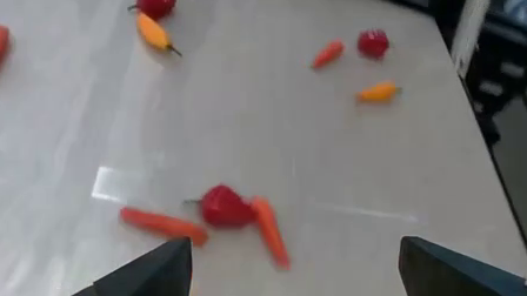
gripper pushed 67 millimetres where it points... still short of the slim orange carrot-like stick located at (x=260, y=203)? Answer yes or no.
Yes.
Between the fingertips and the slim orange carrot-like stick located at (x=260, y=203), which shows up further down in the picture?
The fingertips.
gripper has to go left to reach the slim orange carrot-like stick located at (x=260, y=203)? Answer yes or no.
Yes.
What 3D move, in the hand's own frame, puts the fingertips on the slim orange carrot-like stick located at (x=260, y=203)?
12 millimetres left, then 47 millimetres down, then 164 millimetres forward.
